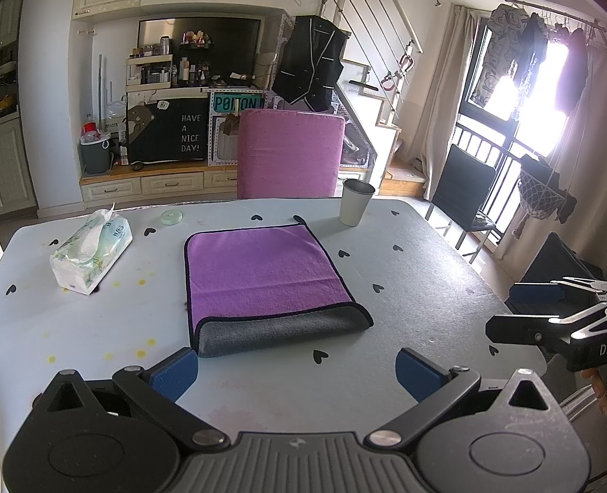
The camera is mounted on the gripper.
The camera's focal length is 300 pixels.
<question>Find the tissue pack and give the pixel.</question>
<answer>(90, 256)</answer>
<question>From where this photo was taken, how far away is the spot at (440, 108)? Tell me briefly.</question>
<answer>Roughly 268.2 cm.</answer>
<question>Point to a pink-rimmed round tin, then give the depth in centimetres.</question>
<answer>I'd need a view that shows the pink-rimmed round tin, and this one doesn't.</answer>
<question>Where in the image can you see the purple towel?</question>
<answer>(261, 272)</answer>
<question>From this vantage point, how far off is the spot at (258, 333)? Tell me briefly.</question>
<answer>About 43.3 cm.</answer>
